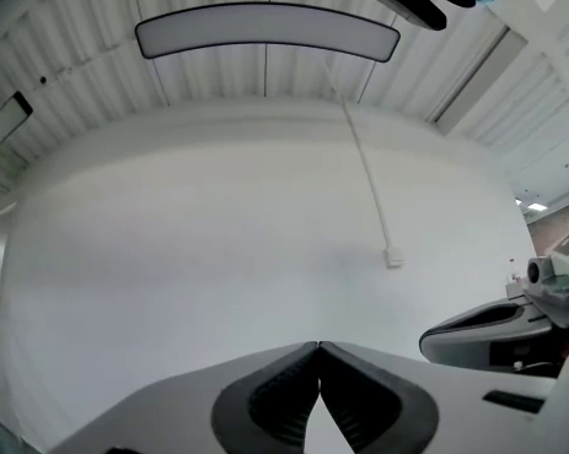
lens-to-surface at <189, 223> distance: 73.7 cm
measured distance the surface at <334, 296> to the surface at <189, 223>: 63.0 cm
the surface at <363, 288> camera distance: 61.5 cm
